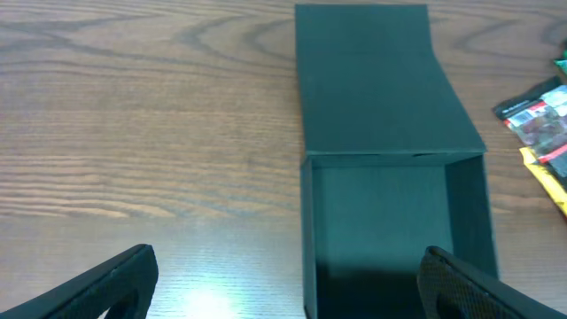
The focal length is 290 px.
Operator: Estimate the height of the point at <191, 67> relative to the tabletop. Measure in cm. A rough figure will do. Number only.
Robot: 0
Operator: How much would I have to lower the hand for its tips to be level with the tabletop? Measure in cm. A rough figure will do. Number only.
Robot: 28
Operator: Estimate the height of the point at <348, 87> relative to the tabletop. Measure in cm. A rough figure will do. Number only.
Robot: 3
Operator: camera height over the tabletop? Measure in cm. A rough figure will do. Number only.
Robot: 38
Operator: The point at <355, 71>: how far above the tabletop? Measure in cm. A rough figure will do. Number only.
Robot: 2
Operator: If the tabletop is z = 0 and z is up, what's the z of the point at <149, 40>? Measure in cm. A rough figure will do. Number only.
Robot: 0
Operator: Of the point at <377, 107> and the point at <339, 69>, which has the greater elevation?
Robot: point at <377, 107>
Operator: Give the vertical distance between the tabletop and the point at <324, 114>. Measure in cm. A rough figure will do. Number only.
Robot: 5
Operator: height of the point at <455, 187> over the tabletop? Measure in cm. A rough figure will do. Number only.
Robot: 2
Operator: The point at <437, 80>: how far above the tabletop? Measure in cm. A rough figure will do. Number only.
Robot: 3
